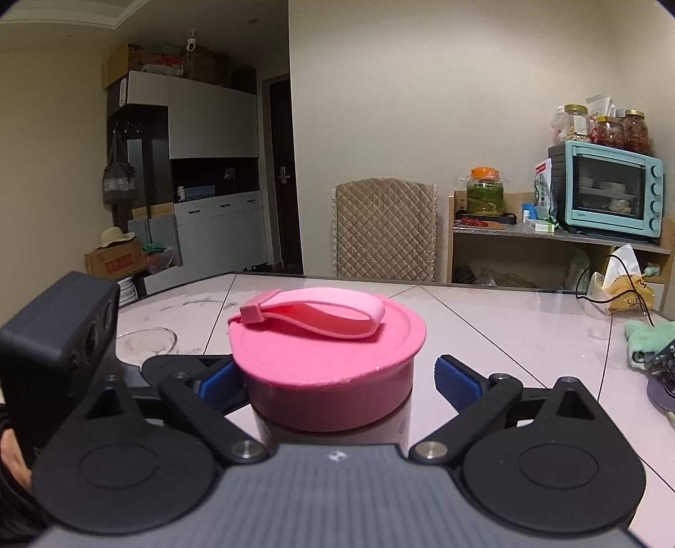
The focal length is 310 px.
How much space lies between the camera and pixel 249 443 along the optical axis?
6.0cm

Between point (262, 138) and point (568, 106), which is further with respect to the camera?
point (262, 138)

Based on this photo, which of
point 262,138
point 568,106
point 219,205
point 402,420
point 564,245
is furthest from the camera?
point 262,138

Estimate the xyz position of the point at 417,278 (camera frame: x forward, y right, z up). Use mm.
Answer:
(1214, 306, 24)

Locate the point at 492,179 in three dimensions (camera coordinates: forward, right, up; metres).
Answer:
(1.014, 0.560, 0.384)

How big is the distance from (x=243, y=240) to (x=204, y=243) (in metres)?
0.519

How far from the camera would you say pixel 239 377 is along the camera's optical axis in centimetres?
12.4

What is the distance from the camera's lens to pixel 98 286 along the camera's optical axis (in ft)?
0.415

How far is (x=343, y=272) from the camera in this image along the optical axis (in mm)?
1310

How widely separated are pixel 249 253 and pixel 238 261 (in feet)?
0.598

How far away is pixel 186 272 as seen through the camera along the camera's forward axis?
91.10 inches

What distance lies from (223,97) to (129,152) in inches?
40.90

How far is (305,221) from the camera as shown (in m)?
1.533

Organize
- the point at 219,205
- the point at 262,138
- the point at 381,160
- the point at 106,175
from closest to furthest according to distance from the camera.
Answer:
the point at 381,160 < the point at 106,175 < the point at 219,205 < the point at 262,138

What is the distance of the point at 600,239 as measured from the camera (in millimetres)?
742

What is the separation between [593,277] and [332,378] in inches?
22.65

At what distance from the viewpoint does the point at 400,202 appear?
118.4cm

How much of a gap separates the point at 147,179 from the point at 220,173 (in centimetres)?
83.4

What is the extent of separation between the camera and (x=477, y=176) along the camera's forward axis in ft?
3.425

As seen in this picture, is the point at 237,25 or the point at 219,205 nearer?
the point at 237,25

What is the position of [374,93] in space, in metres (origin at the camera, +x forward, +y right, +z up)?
(1.200, 0.156, 0.841)

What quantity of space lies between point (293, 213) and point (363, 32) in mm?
2220
